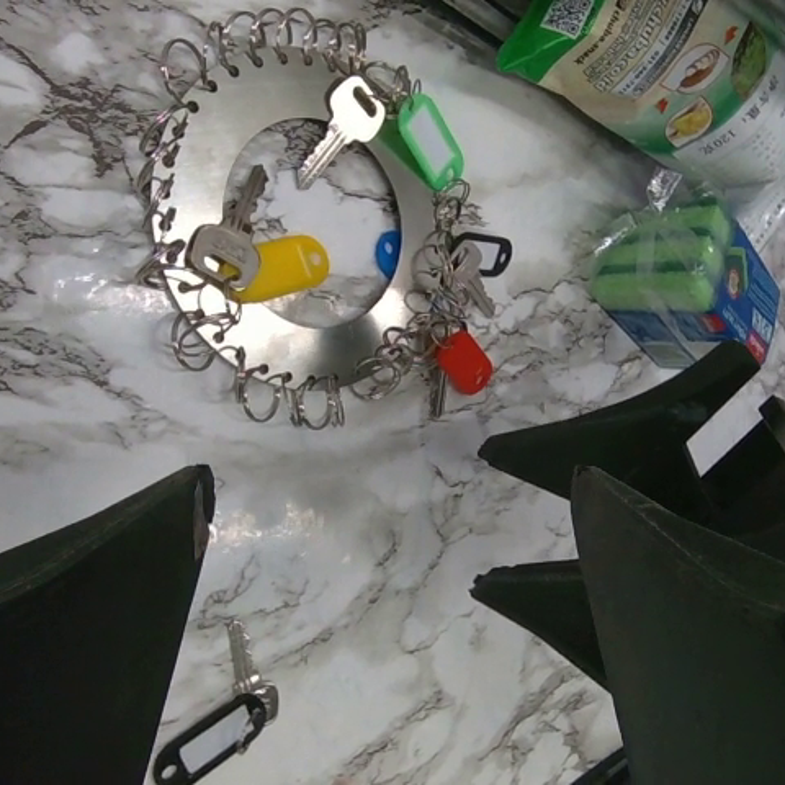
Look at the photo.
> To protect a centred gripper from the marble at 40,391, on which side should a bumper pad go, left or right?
left
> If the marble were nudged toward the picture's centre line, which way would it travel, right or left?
right
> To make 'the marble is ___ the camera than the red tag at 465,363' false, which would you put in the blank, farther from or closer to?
farther from
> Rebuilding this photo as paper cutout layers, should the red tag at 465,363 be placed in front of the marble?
no
